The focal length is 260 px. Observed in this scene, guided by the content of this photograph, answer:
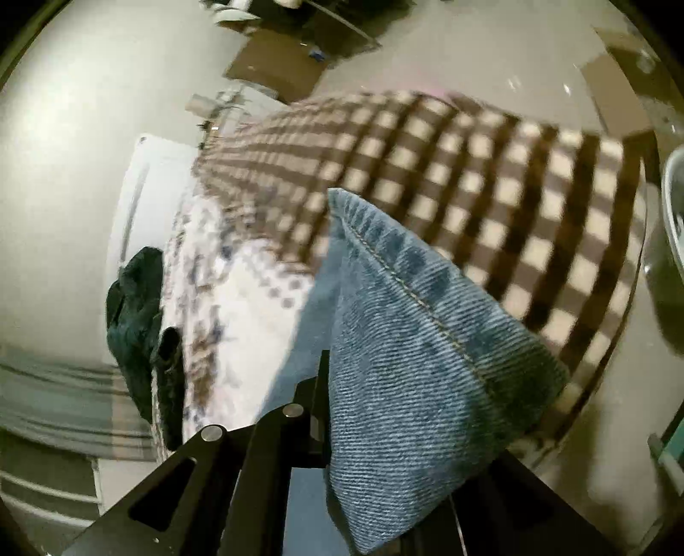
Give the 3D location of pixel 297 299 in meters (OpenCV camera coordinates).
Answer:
(-0.039, 0.008, 0.238)

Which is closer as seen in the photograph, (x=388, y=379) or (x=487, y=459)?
(x=487, y=459)

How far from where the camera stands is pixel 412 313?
0.256 ft

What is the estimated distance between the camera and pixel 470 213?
128 mm

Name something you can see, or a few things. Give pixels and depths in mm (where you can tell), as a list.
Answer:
- striped rug (56, 398)
- pants (411, 325): 76 mm
- dark green garment (133, 308)

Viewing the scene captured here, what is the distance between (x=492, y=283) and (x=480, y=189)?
54mm

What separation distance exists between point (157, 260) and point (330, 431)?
1.924 meters

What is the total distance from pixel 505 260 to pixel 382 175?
0.352ft

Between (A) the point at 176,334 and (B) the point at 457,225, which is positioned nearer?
(B) the point at 457,225

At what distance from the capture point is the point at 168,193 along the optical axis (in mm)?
1683

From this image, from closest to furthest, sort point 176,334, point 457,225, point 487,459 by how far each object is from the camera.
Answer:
point 487,459 < point 457,225 < point 176,334

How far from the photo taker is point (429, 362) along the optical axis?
6.6 centimetres

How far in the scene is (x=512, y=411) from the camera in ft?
0.160

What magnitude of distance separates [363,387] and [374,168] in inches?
6.41

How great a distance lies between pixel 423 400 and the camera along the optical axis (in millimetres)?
61

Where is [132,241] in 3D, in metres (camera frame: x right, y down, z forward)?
(-1.669, -0.396, 1.611)

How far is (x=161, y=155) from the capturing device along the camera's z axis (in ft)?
5.077

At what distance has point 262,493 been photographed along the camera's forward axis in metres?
0.041
